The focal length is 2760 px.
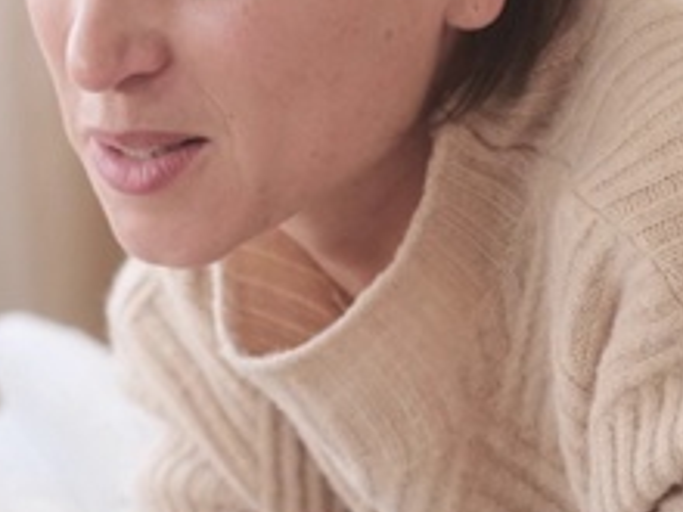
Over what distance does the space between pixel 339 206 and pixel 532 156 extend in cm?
10

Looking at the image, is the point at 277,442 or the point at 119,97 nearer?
the point at 119,97

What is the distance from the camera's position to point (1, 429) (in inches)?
73.7

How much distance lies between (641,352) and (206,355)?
293 mm

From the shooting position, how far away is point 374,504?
4.03 ft

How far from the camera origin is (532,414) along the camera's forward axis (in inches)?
47.0

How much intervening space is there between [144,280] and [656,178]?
347 millimetres

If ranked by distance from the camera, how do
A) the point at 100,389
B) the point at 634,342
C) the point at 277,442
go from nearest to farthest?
the point at 634,342 → the point at 277,442 → the point at 100,389

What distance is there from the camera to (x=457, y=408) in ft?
3.96

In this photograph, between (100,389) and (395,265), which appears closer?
(395,265)

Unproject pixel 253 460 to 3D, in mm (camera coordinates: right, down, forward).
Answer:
(-42, 97, 1301)

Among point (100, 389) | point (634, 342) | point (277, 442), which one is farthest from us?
point (100, 389)

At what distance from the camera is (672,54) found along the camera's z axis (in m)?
1.13

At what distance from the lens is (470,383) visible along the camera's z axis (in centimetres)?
121

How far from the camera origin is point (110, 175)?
1.13m

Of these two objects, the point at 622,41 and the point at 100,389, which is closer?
the point at 622,41

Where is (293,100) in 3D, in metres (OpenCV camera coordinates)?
(-0.02, -0.06, 1.12)

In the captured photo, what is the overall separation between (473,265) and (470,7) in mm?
112

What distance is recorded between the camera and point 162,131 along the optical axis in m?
1.11

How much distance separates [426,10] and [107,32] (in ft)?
0.46

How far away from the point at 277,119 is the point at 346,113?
0.03m

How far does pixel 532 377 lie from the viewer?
1.19m

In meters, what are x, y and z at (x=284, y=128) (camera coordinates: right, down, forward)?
(-0.02, -0.05, 1.12)
